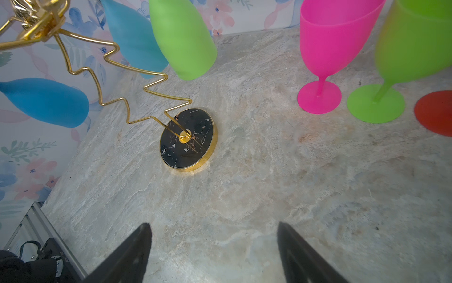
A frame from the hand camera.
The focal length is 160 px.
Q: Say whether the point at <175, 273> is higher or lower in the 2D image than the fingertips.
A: lower
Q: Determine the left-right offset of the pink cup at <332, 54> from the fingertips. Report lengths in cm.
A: 15.3 cm right
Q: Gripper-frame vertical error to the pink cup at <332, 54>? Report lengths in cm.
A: 8.9 cm up
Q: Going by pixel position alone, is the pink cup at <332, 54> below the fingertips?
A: no
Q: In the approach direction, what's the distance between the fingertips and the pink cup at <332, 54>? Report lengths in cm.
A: 16.3 cm
